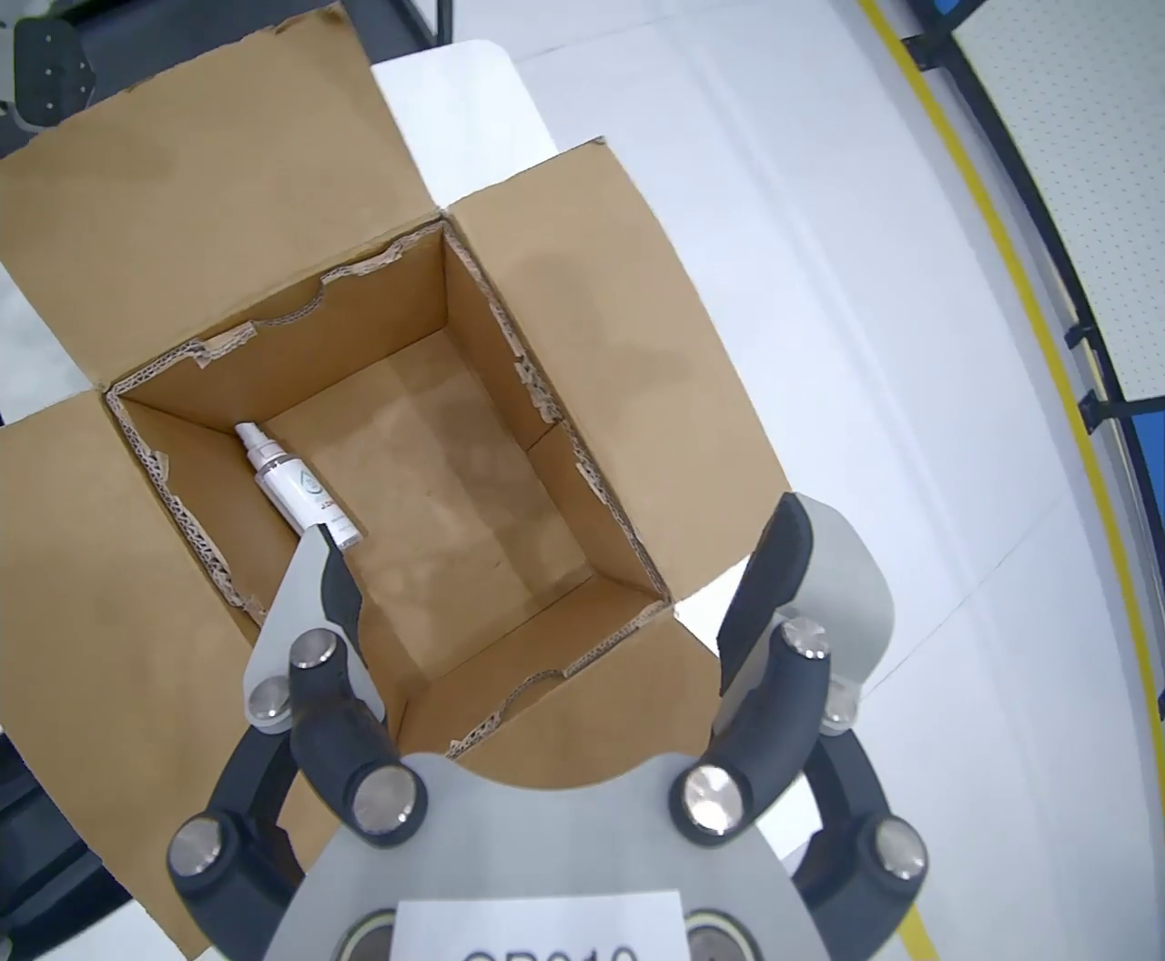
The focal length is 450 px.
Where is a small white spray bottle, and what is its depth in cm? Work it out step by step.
Pixel: (291, 487)
Endpoints: (273, 502), (311, 472)
Span in pixels = sqrt((311 - 273)^2 + (502 - 472)^2) = 48 px
Physical span: about 3.6 cm
Distance from the camera = focal length * physical span / span in pixels = 450 * 3.6 / 48 = 33.8 cm
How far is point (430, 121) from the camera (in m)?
0.448
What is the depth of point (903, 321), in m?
1.381
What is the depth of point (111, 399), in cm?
23.2
